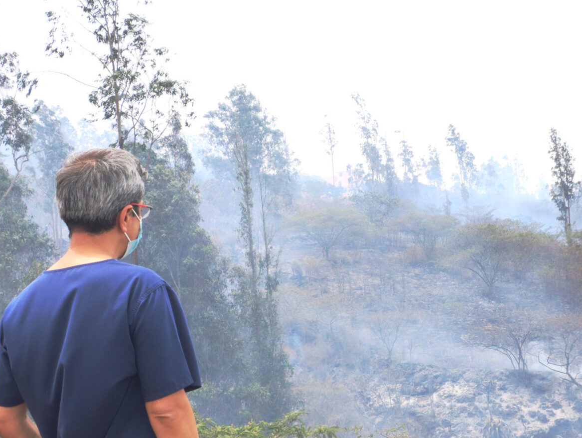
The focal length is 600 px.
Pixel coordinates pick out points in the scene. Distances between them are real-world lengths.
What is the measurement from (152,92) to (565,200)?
16691 millimetres

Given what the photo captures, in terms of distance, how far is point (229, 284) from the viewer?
18616mm

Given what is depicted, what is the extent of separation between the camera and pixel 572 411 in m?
14.8

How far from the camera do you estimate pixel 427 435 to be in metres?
16.2

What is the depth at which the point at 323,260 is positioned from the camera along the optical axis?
83.0 ft

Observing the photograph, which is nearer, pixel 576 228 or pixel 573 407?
pixel 573 407

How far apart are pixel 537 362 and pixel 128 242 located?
1820cm

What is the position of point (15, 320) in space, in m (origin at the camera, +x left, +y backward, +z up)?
(0.44, -0.99, -0.16)

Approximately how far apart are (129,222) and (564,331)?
1847 centimetres

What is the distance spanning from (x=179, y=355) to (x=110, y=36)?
10762 millimetres

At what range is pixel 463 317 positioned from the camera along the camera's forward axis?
19823mm

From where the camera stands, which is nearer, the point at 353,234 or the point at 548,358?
the point at 548,358

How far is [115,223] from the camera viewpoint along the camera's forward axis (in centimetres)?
104

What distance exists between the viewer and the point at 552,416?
14958mm

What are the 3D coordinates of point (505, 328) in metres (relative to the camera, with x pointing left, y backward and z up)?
(-6.84, -18.32, -3.49)

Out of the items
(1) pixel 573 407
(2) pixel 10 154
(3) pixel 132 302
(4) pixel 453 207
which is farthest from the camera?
(4) pixel 453 207

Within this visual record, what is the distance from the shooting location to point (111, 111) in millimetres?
10256

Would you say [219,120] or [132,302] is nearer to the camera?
[132,302]

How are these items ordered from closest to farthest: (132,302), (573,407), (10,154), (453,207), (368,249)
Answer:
(132,302) < (573,407) < (10,154) < (368,249) < (453,207)

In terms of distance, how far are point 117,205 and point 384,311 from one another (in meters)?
21.0

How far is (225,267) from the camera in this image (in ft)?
59.0

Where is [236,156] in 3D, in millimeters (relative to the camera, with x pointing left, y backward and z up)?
(1784, -20414, 2054)

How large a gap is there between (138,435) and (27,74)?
49.9 ft
